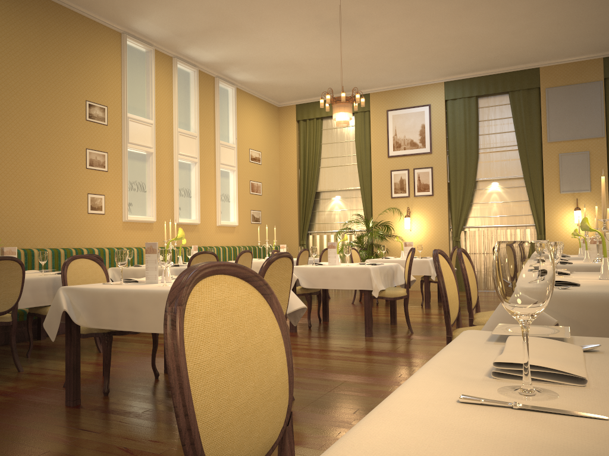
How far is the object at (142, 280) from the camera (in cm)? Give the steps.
Endpoints: (123, 281), (161, 282)
True span ≈ 27.4 cm
Span in pixels = √((161 - 123)² + (282 - 281)²) = 38 px
Focal length ≈ 530 px
Depth = focal length × true span / span in pixels = 530 × 27.4 / 38 = 382.2 cm
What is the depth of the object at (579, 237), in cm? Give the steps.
Endpoints: (575, 229), (589, 261)
True span ≈ 38.3 cm
Span in pixels = √((589 - 575)² + (261 - 229)²) = 35 px
Depth = focal length × true span / span in pixels = 530 × 38.3 / 35 = 580.0 cm
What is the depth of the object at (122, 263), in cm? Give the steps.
Endpoints: (124, 248), (121, 283)
True span ≈ 24.1 cm
Span in pixels = √((124 - 121)² + (283 - 248)²) = 35 px
Depth = focal length × true span / span in pixels = 530 × 24.1 / 35 = 364.9 cm
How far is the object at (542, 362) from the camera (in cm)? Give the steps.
Endpoints: (493, 362), (586, 373)
True span ≈ 17.3 cm
Span in pixels = √((586 - 493)² + (373 - 362)²) = 94 px
Depth = focal length × true span / span in pixels = 530 × 17.3 / 94 = 97.5 cm
